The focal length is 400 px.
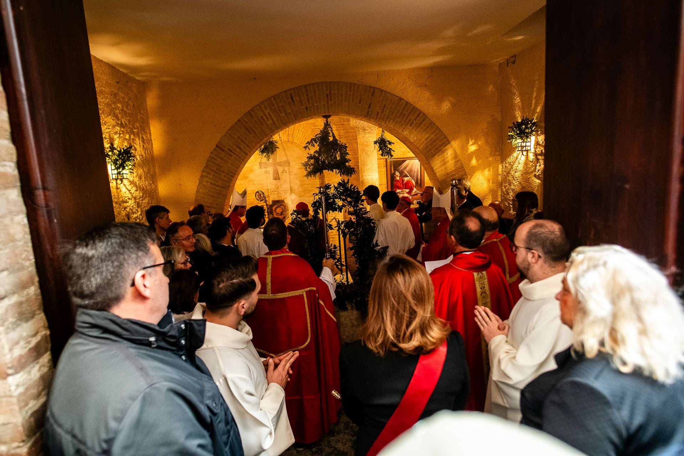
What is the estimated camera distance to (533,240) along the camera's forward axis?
2242mm

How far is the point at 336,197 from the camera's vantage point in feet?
14.8

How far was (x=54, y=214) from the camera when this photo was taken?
1592 mm

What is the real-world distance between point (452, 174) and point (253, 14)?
4830mm

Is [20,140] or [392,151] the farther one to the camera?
[392,151]

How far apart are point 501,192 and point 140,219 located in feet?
21.5

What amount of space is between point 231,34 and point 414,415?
461cm

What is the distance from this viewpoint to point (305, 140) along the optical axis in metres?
12.5

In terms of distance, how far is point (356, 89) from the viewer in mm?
7418

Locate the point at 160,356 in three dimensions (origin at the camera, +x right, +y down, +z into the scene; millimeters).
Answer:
(-615, 435, 1356)

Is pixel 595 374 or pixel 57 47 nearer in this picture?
pixel 595 374

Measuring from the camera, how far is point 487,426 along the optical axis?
1.64 ft

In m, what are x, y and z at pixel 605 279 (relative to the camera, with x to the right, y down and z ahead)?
(0.78, 0.15, 1.18)

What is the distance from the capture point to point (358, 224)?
14.8ft

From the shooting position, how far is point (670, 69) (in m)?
1.55

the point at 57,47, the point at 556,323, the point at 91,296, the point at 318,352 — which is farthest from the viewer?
the point at 318,352

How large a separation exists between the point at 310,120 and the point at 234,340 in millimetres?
11138

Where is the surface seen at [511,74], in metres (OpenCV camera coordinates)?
(2.99, -2.70, 7.05)

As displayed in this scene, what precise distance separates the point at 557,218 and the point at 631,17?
3.56 ft

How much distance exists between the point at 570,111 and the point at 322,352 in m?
2.67

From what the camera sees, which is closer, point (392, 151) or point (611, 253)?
point (611, 253)

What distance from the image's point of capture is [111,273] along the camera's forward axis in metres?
1.36

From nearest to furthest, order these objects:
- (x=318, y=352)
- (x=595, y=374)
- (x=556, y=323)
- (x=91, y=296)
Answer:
1. (x=595, y=374)
2. (x=91, y=296)
3. (x=556, y=323)
4. (x=318, y=352)
